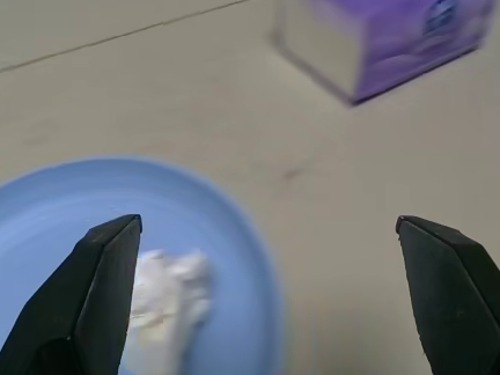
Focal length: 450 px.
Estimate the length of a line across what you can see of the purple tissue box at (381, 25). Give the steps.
Physical span: about 15.2 cm
Endpoints: (276, 41), (495, 9)
Apparent span = sqrt((495 - 276)^2 + (41 - 9)^2) = 221 px
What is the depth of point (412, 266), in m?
0.112
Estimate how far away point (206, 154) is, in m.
0.287
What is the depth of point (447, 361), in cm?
9.4
